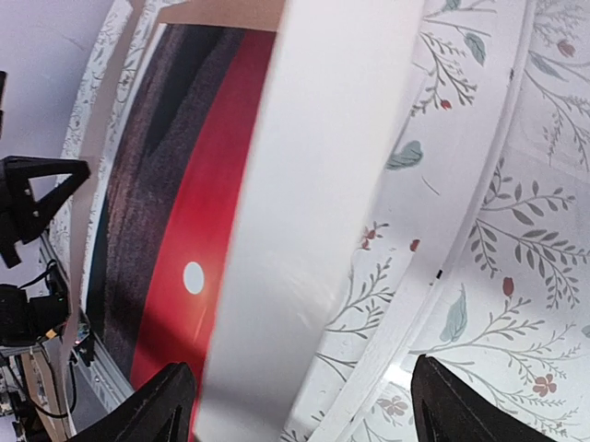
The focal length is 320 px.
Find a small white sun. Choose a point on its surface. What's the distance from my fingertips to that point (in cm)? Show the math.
Where the fingertips would meet: at (301, 380), depth ~ 9.3 cm
Small white sun: at (194, 276), depth ~ 23.8 cm
Ahead = object depth - fingertip depth = 23.8 - 9.3 = 14.5 cm
Right of the fingertips ~ -8.3 cm
Down from the fingertips ~ -0.7 cm
Straight-line distance = sqrt(ahead**2 + right**2 + down**2) = sqrt(14.5**2 + (-8.3)**2 + (-0.7)**2) = 16.7 cm
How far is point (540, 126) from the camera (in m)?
0.121
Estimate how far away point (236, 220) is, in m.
0.214
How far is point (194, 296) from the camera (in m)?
0.238
